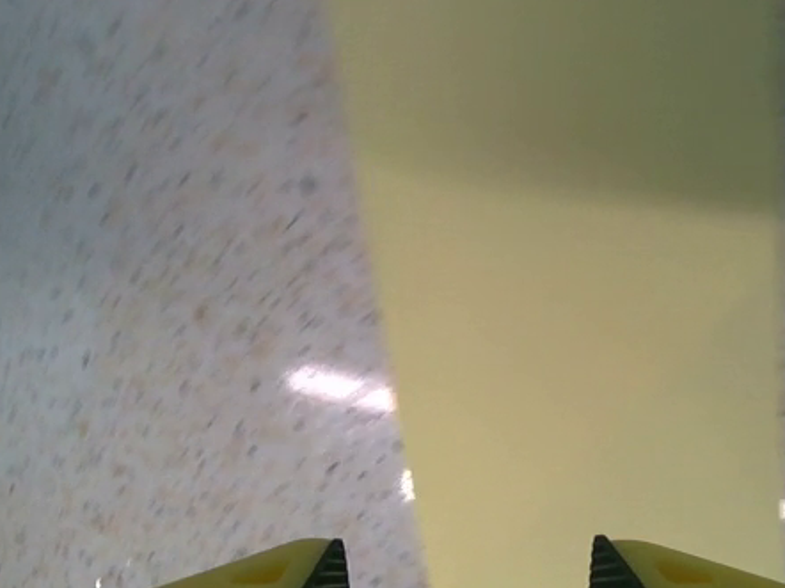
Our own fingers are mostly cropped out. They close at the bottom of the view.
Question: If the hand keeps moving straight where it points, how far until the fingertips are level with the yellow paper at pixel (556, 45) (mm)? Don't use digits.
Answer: Ninety-six millimetres

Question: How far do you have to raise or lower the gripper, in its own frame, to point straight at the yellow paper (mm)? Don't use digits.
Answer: Up: fifty-eight millimetres

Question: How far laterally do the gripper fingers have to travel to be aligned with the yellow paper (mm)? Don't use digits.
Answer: Right: twenty millimetres

